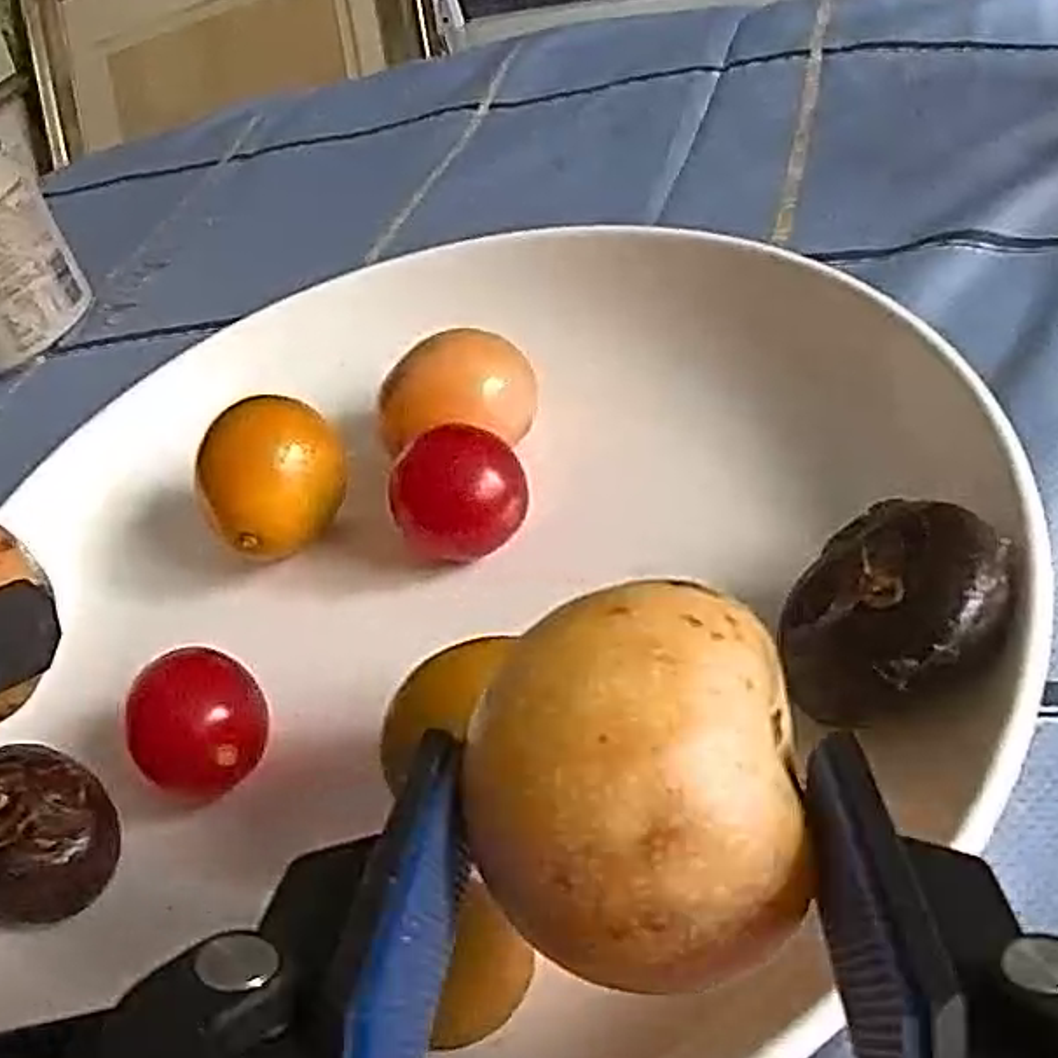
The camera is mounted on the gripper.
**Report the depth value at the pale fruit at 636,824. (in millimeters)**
99

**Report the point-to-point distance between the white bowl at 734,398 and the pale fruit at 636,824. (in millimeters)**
171

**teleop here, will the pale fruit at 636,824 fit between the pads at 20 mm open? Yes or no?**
no

